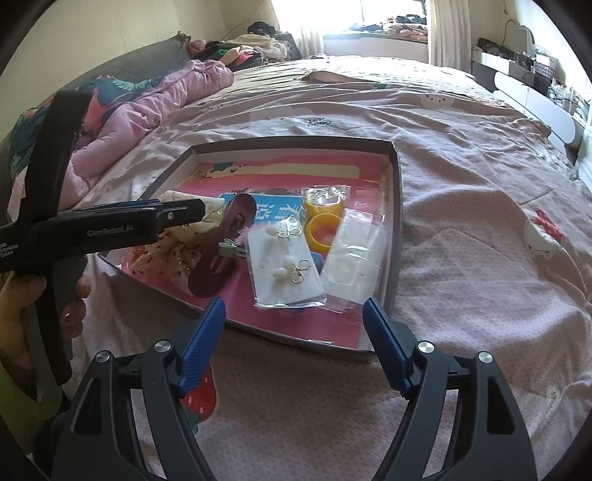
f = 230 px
the point at x=322, y=97 vs the dark maroon clip at x=205, y=279 depth delta ... 10.7 inches
the point at x=431, y=230 vs the point at x=301, y=258 depth delta ... 1.4 inches
the point at x=336, y=374 vs the point at x=426, y=366 depth delta ... 2.5 inches
the point at x=447, y=221 vs the white card at x=285, y=266 depth delta ... 1.5 inches
measured distance the white card at x=285, y=266 to the dark maroon clip at x=205, y=279 ... 3.0 inches
depth at the point at x=307, y=105 ... 16.1 inches
